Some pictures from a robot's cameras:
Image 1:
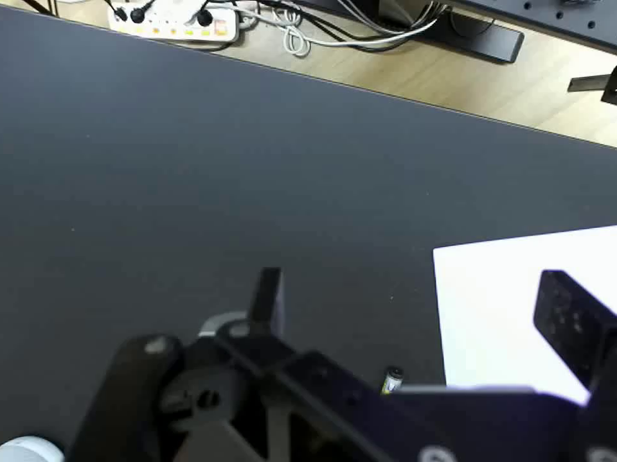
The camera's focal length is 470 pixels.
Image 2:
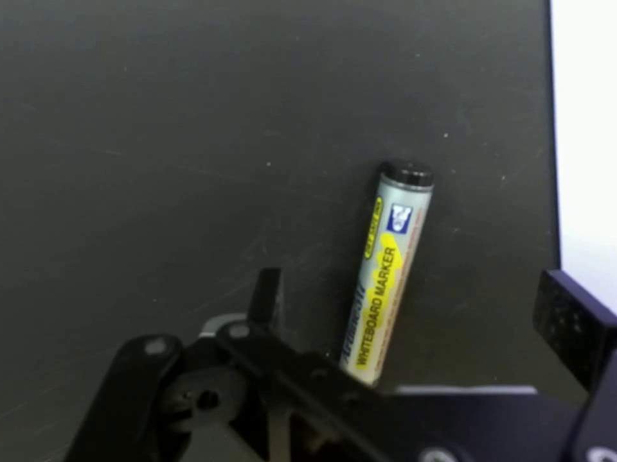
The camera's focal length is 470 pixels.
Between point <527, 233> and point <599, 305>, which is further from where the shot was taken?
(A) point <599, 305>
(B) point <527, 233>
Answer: B
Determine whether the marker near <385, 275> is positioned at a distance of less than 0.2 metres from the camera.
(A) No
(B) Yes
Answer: B
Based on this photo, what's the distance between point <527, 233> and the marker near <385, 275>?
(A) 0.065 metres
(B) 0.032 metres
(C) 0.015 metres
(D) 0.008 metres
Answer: A
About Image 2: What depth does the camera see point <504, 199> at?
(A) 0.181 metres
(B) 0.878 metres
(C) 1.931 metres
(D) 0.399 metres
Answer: A
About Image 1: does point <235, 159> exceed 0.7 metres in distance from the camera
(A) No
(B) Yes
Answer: A
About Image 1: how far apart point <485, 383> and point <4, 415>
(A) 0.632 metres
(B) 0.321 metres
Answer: A
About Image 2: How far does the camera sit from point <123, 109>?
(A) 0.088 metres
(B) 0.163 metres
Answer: B
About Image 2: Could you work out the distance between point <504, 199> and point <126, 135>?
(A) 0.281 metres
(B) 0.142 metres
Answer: B
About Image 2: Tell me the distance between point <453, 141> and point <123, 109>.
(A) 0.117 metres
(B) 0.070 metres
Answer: A
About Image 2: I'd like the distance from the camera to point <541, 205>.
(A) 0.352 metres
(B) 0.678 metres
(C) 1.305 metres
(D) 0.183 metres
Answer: D
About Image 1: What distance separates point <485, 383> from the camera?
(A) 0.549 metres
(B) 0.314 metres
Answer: A
